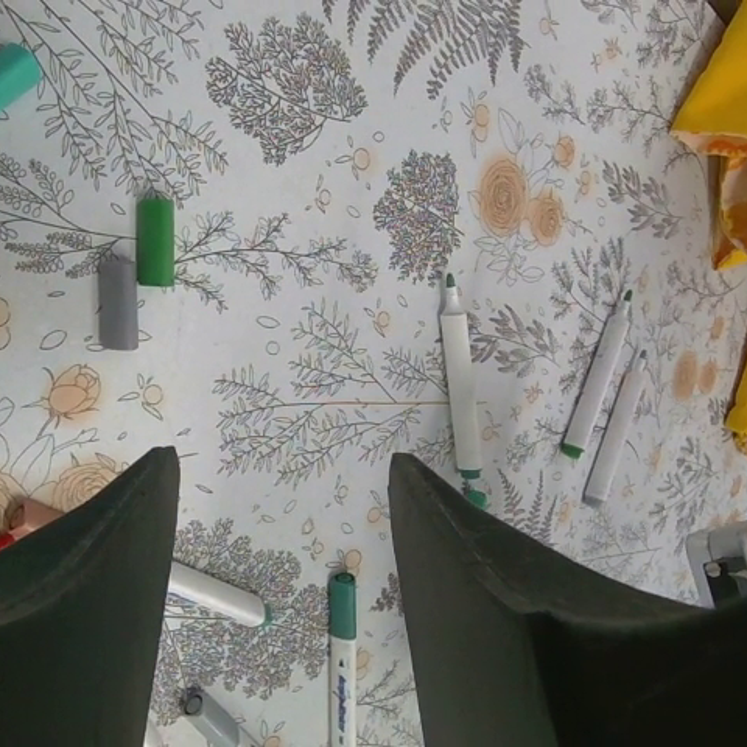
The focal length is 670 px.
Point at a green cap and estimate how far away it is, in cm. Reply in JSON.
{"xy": [341, 582], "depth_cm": 31.9}
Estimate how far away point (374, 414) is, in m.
0.320
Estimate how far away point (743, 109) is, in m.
0.414
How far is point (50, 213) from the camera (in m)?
0.218
